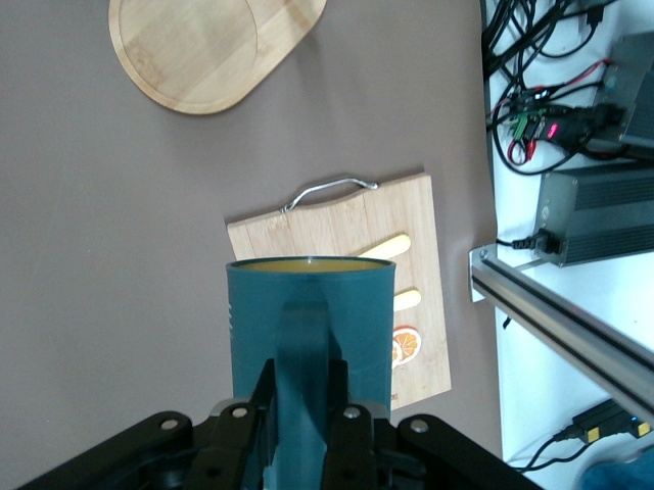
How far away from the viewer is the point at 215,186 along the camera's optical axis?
422 millimetres

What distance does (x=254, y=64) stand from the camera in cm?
38.1

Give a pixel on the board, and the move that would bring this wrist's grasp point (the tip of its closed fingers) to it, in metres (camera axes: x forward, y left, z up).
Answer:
[337, 230], offset (0.289, -0.019, 0.084)

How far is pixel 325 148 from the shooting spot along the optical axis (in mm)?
436

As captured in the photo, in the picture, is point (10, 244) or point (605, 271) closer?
point (10, 244)

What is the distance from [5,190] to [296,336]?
397 millimetres

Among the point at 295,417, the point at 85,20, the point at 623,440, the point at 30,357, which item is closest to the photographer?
the point at 295,417

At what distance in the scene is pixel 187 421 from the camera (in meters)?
0.114

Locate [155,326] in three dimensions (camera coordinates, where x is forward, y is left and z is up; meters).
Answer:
(0.460, 0.203, -0.089)

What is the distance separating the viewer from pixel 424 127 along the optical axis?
45.4 centimetres

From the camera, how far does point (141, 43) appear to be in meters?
0.355

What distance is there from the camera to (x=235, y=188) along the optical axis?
0.428m

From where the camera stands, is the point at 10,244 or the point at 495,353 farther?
the point at 495,353

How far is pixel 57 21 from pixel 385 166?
339 mm

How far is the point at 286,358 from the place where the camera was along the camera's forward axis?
0.131 m

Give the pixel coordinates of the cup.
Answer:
(309, 327)

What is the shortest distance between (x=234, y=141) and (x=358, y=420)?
0.355 m

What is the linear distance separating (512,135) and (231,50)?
33.7 centimetres

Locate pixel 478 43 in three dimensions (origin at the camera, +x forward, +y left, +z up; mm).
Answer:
(434, -164, 228)
